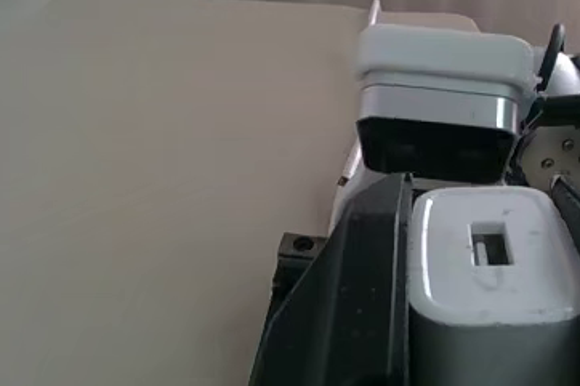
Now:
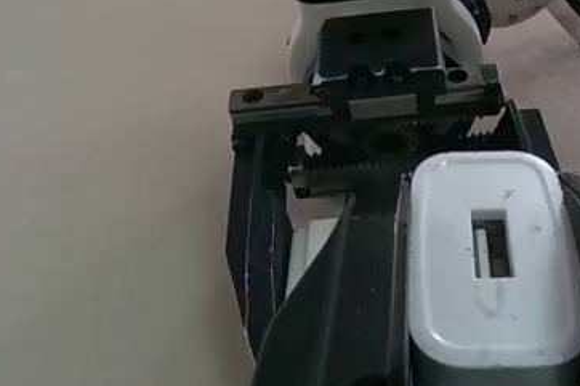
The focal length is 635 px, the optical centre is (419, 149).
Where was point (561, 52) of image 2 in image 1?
out of view
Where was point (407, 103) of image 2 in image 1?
hidden
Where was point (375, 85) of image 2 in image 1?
hidden
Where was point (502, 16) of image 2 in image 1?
hidden
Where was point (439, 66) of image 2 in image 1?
hidden
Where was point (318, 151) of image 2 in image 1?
hidden
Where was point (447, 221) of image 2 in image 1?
moved
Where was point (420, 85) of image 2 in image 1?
hidden
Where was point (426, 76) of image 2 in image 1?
hidden
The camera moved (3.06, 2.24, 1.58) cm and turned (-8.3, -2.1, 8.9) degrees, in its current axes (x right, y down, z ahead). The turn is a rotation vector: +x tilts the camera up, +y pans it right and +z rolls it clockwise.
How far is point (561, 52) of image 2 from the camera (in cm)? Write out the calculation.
Match in image 1: out of view, so can't triangulate
Estimated depth ≈ 32.0 cm
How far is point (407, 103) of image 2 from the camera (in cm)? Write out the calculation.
Match in image 1: hidden, so can't triangulate
Estimated depth ≈ 17.6 cm
